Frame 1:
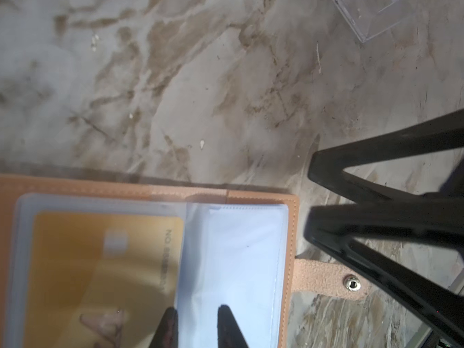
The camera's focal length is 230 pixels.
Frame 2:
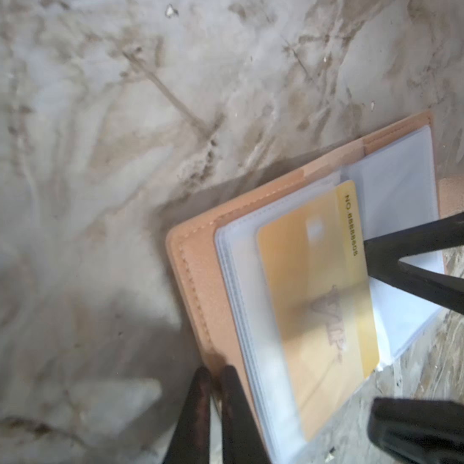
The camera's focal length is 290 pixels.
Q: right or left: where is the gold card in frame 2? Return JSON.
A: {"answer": "right"}
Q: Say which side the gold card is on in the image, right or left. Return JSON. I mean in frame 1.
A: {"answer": "left"}
